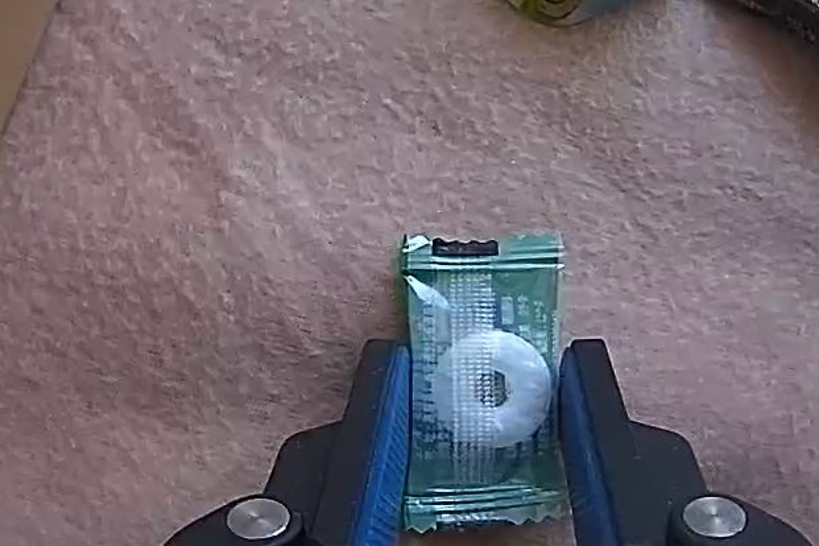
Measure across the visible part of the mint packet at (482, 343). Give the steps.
Real size ~ 4.4 cm
Opposite edges: (481, 240), (485, 524)
Size in pixels = sqrt((485 - 481)**2 + (524 - 240)**2) = 284 px
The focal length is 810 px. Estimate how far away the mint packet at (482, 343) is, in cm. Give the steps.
Depth = focal length * real size / size in pixels = 810 * 4.4 / 284 = 12.5 cm
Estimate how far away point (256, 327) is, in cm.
12.1
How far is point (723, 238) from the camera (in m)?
0.143
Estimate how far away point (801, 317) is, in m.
0.141
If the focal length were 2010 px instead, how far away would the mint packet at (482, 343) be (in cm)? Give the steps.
Depth = focal length * real size / size in pixels = 2010 * 4.4 / 284 = 31.1 cm
